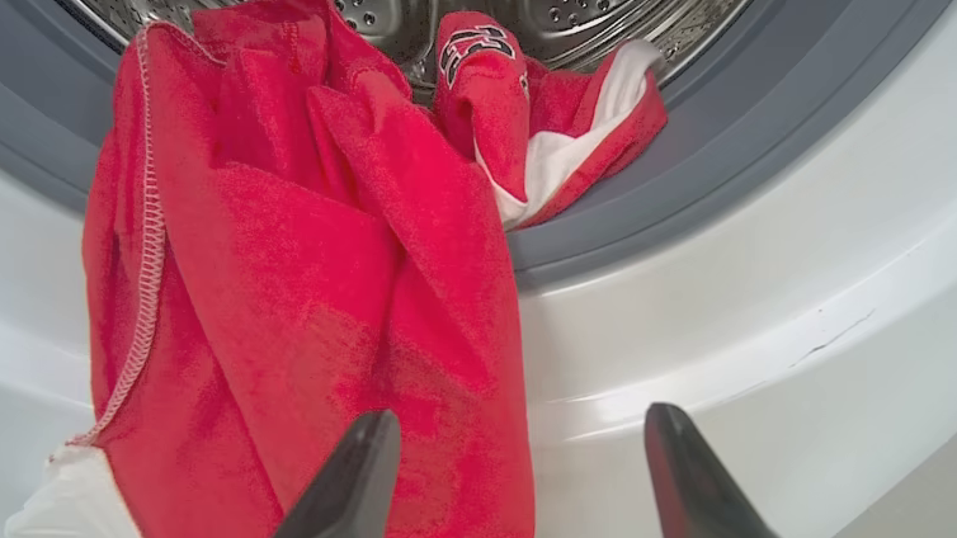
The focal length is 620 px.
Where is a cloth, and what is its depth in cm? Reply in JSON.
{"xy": [302, 207], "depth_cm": 17.5}
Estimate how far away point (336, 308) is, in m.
0.18
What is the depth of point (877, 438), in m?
0.31
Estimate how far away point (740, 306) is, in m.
0.25
